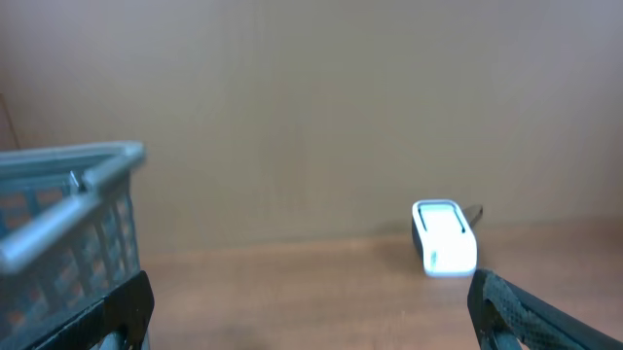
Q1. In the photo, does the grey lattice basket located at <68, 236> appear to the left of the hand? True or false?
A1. true

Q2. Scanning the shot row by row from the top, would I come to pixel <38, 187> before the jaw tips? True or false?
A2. true

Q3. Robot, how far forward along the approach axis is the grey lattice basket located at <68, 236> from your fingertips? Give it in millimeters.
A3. 73 mm

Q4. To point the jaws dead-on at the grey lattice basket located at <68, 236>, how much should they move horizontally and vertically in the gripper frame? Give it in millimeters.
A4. left: 138 mm, then down: 37 mm

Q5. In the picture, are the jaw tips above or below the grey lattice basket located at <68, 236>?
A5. below

